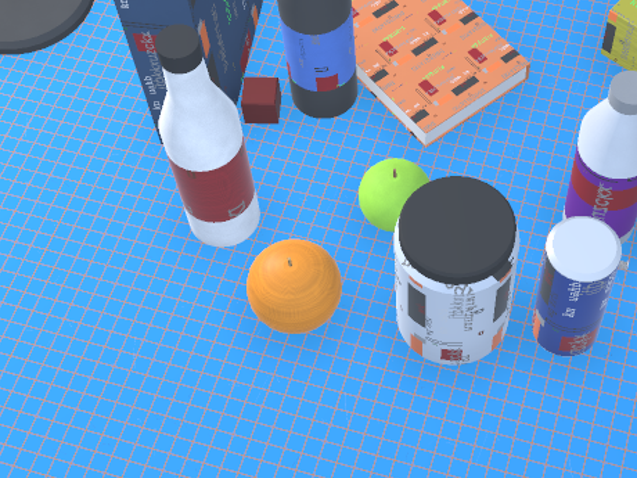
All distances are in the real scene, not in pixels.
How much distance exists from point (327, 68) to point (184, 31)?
20.4 cm

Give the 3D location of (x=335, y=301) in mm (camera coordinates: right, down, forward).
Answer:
(13, 48, 927)

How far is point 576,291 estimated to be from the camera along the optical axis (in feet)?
2.73

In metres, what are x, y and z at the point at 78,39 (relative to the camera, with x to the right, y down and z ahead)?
(-0.223, -0.185, 1.128)

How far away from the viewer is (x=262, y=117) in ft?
3.46

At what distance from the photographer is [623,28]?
1029 mm

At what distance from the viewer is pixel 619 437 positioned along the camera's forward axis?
2.939 ft

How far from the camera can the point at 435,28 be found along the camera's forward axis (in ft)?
3.53

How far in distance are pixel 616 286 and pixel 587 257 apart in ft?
0.49

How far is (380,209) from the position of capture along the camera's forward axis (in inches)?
37.82

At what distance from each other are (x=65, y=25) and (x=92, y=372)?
0.35 m

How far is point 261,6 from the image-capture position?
3.701 ft

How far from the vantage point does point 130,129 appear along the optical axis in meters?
1.07
